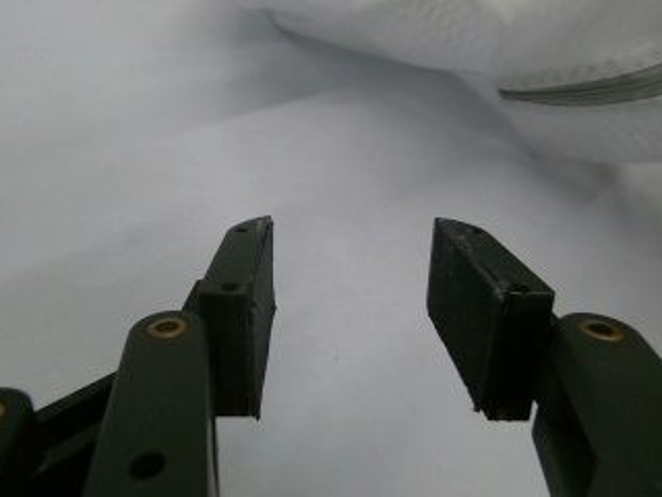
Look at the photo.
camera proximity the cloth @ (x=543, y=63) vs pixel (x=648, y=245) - the cloth @ (x=543, y=63)
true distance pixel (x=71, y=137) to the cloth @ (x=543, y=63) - 21.9 cm
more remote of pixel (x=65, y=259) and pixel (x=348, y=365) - pixel (x=348, y=365)
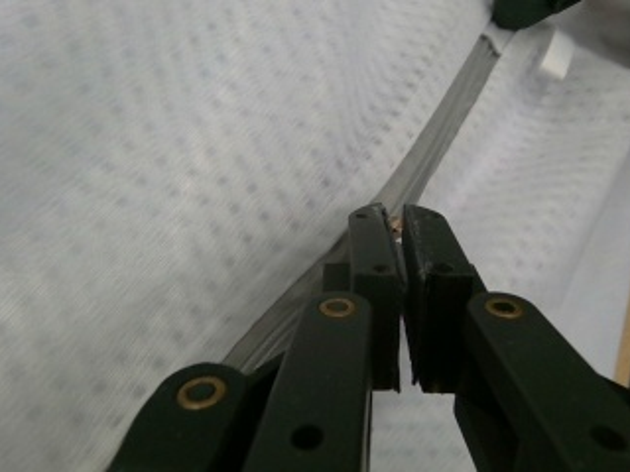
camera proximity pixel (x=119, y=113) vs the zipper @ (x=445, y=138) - pixel (x=119, y=113)
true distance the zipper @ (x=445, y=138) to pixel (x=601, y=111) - 8.5 cm
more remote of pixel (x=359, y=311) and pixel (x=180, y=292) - pixel (x=180, y=292)
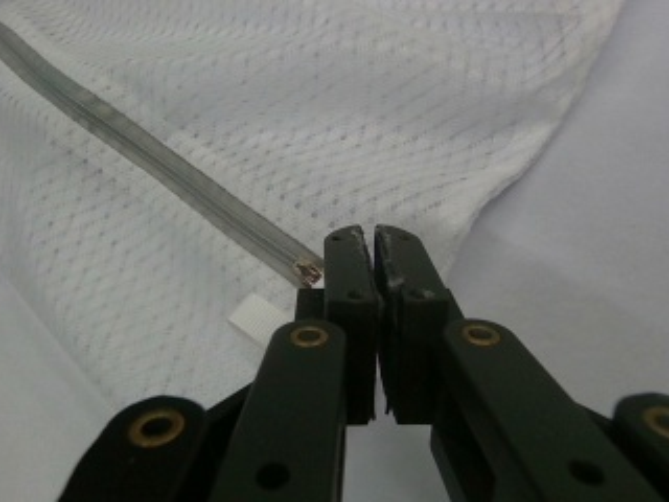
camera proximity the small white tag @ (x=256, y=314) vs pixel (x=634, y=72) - the small white tag @ (x=256, y=314)
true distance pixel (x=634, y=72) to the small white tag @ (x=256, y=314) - 14.9 cm
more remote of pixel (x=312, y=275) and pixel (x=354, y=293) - pixel (x=312, y=275)
